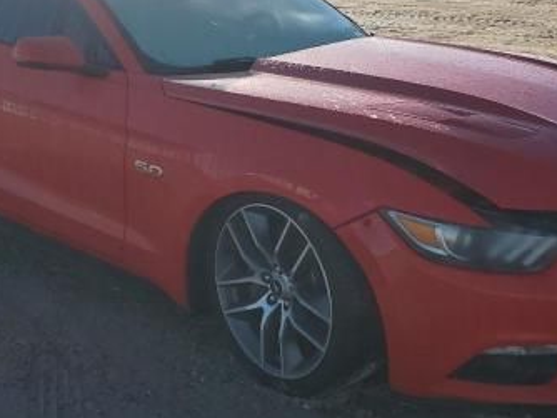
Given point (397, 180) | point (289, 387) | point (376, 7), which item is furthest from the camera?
point (376, 7)

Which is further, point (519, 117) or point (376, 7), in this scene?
point (376, 7)

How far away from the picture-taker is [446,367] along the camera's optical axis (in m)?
2.56

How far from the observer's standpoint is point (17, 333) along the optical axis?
347cm

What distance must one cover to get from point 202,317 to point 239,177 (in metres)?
0.89

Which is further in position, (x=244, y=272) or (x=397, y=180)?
(x=244, y=272)

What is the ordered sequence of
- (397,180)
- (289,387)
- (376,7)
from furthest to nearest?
1. (376,7)
2. (289,387)
3. (397,180)

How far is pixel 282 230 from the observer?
283cm

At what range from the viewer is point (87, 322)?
3556 mm

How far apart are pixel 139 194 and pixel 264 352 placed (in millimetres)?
788

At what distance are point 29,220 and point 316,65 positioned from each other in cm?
153

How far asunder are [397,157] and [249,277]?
78 cm

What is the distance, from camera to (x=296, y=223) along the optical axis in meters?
2.72

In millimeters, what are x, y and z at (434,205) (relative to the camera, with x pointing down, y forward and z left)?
(-11, 2448, -475)

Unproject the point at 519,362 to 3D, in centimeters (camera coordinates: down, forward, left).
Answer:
(47, 251, -74)

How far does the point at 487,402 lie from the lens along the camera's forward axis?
2.57m

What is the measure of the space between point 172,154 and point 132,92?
1.17 feet

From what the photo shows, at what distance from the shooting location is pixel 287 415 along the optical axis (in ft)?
9.56

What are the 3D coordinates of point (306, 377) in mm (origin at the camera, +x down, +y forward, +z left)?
(600, 2889, -97)

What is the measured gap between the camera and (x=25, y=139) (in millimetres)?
3549

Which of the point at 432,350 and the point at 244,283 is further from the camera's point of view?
the point at 244,283

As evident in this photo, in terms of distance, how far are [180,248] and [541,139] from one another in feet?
4.50

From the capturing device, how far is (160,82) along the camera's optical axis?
313 cm
